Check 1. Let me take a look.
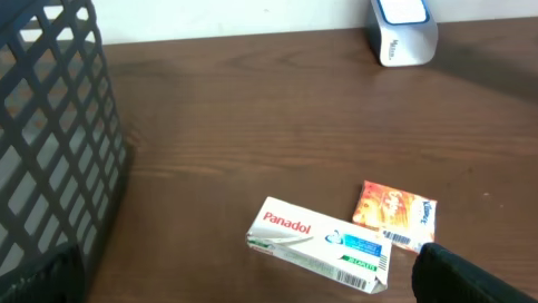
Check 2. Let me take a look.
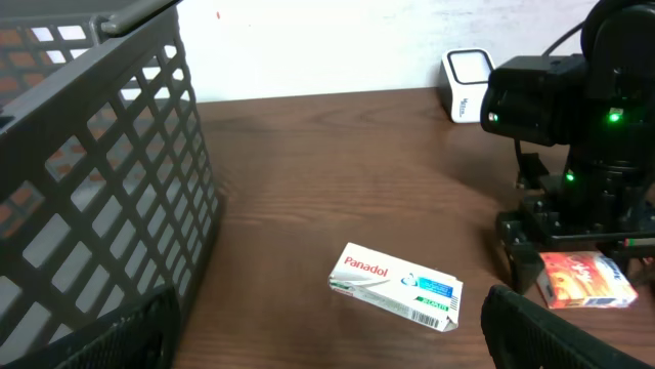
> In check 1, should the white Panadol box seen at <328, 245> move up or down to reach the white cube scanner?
Up.
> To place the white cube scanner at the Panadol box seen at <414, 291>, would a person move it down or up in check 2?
Down.
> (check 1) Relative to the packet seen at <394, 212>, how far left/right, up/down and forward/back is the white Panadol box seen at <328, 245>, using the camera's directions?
Left 2.7in, down 1.1in, back 0.7in.
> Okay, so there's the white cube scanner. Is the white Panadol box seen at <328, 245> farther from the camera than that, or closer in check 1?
Closer.
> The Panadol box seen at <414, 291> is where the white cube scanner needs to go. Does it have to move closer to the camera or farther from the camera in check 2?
Closer.
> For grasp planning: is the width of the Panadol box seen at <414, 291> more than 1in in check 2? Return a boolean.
True
